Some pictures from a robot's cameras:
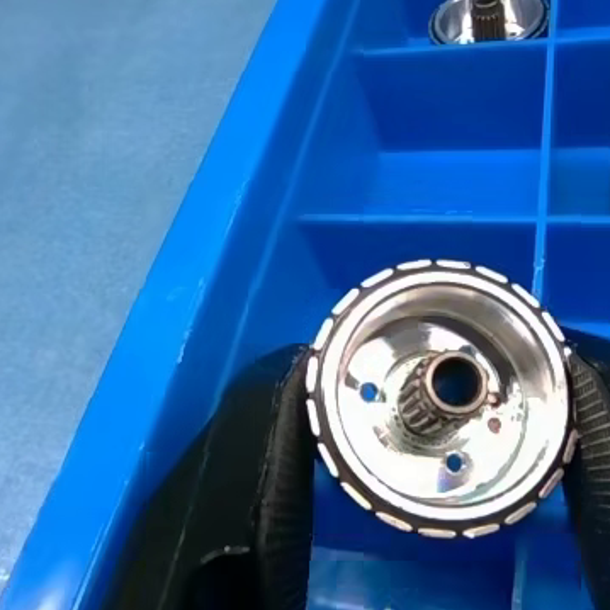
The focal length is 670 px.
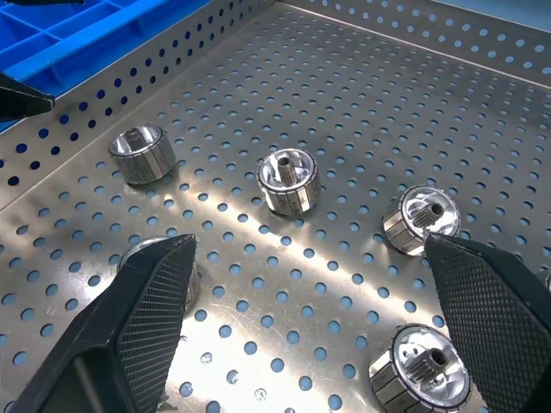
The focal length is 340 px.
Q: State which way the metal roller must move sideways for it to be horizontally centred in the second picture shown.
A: right
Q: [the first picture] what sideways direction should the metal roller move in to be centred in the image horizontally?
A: left
